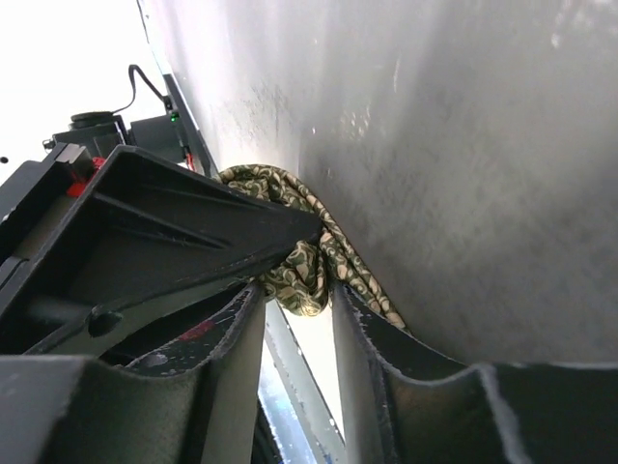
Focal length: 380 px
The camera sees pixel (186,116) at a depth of 46.1 cm.
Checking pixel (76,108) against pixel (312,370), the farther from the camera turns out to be pixel (76,108).
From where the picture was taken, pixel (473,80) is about 6.6 cm away.
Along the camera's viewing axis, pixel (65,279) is 11.4 cm out.
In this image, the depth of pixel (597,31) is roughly 4.7 cm.
